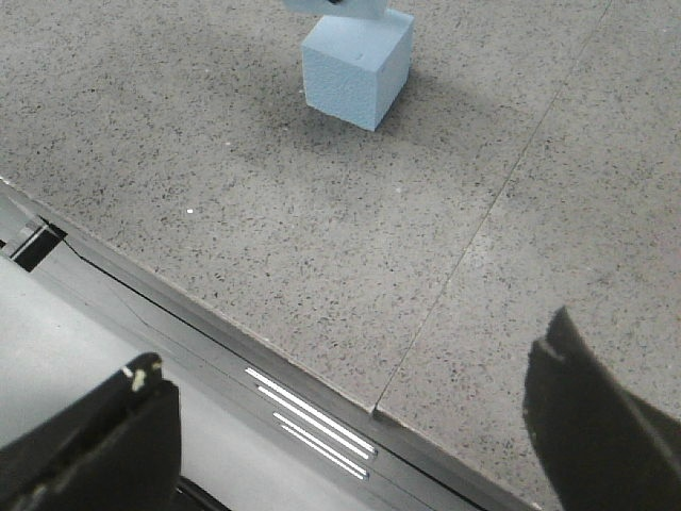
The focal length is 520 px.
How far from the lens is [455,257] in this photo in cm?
34.7

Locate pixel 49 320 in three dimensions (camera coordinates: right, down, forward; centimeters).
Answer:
(-69.5, 18.8, 127.7)

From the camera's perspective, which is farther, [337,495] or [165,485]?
[337,495]

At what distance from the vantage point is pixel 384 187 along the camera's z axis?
375mm

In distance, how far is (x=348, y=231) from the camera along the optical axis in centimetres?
35.8

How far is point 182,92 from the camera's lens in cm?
42.1

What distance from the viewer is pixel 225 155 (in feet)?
1.28

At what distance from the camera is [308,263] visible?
0.35m

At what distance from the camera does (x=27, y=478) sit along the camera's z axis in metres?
0.07

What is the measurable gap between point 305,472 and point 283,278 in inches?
35.41

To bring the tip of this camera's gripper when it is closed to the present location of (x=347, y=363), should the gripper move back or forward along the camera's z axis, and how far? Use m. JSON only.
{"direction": "forward", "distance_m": 0.197}

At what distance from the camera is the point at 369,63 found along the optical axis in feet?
1.14

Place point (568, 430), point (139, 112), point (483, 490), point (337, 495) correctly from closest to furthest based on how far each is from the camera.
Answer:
point (568, 430)
point (483, 490)
point (139, 112)
point (337, 495)

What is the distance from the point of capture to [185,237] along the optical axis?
35.7 cm

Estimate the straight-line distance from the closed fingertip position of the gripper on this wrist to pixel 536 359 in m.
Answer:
0.04

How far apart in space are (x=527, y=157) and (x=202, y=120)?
246 millimetres

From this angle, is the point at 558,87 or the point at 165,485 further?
the point at 558,87

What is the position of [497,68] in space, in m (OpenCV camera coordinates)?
(0.131, -0.142, 0.429)

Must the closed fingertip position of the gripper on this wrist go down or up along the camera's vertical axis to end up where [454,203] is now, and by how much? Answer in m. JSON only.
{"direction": "up", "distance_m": 0.059}

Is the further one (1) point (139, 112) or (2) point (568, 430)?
(1) point (139, 112)

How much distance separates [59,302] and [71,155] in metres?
1.05

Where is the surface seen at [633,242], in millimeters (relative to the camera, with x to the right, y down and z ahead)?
(197, -1, 351)

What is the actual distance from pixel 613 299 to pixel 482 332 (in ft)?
0.28

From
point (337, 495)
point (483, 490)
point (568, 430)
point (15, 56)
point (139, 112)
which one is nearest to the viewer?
point (568, 430)

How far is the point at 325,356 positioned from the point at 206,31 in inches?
11.99

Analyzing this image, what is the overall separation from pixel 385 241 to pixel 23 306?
1.25m

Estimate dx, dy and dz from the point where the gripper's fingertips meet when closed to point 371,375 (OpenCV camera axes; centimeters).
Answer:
(1.8, 4.6, 19.4)
